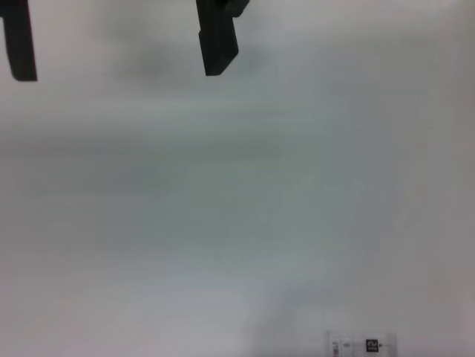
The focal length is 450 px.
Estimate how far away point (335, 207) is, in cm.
23.3
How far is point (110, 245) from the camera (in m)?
0.225
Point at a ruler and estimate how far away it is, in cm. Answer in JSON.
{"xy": [361, 346], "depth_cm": 20.6}
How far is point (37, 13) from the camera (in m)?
0.286
